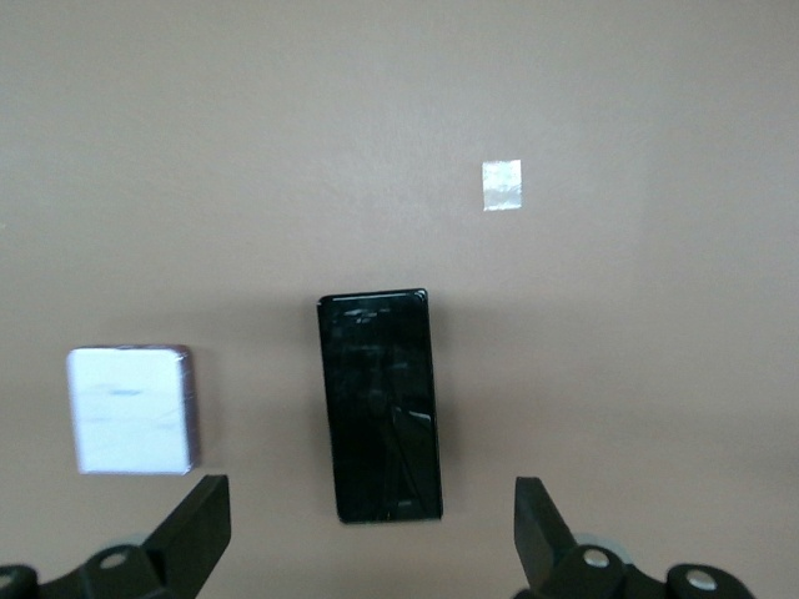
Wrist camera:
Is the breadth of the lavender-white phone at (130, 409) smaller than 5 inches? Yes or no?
Yes.
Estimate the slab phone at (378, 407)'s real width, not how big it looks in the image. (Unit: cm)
Roughly 6.9 centimeters.
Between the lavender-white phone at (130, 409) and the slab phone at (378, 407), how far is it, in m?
Around 0.165 meters.
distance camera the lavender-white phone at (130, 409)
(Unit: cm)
Depth: 31.7 centimeters.
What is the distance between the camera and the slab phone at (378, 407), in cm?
Its depth is about 31.0 centimeters.
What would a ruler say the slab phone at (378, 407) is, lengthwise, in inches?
Best guess, 6.1 inches.
